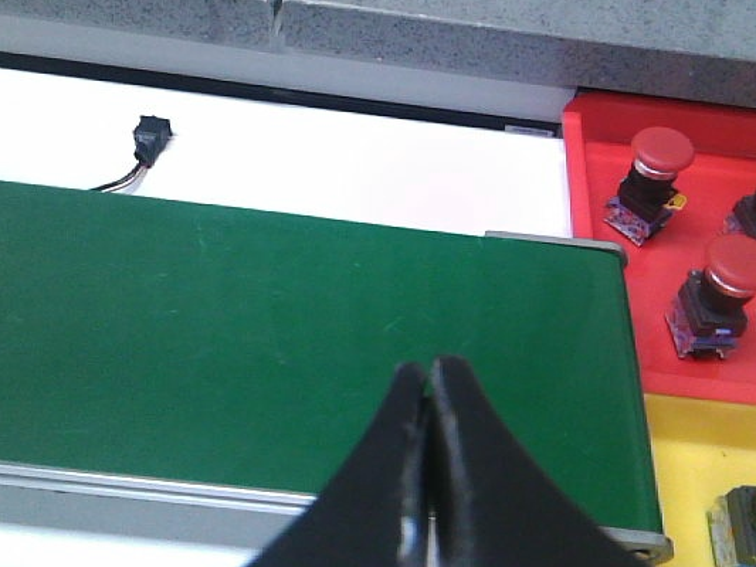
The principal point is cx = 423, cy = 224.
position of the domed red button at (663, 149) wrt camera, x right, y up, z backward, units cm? 14.6, 4.6, -42.7
